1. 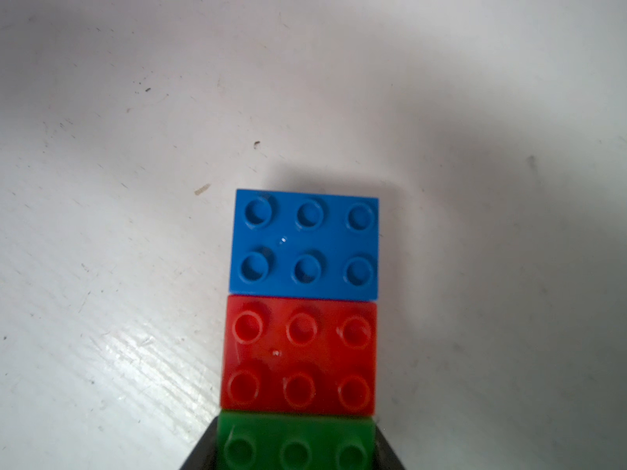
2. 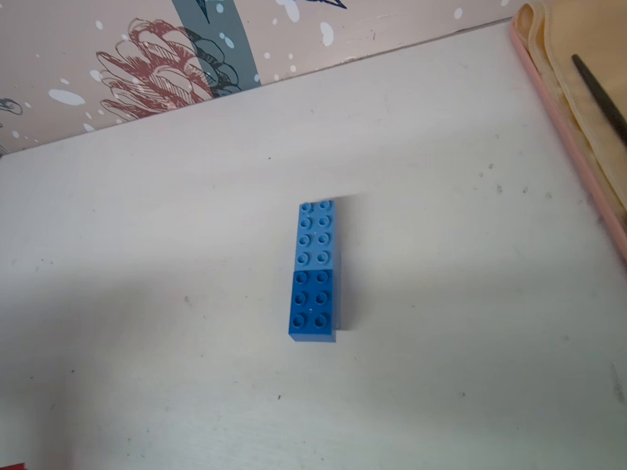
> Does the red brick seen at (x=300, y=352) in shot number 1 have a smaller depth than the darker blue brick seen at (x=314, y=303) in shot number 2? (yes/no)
Yes
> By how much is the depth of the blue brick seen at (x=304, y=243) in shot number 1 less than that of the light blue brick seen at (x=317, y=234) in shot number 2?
0.156 meters
